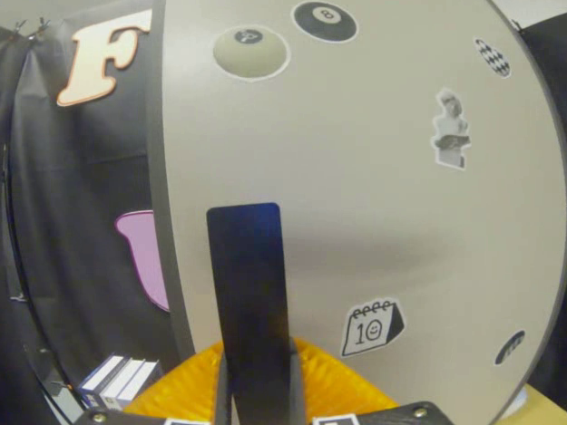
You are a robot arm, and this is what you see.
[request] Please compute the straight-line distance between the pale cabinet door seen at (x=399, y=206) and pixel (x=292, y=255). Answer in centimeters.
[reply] Roughly 7.1 cm in a straight line.
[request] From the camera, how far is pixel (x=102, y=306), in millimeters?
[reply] Approximately 597 mm.
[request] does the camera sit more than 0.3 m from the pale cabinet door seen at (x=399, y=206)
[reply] No.
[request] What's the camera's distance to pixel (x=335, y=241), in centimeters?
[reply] Its depth is about 16.1 cm.
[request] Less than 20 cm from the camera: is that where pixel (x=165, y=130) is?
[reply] Yes.
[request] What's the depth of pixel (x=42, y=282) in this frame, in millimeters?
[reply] Maybe 573 mm.
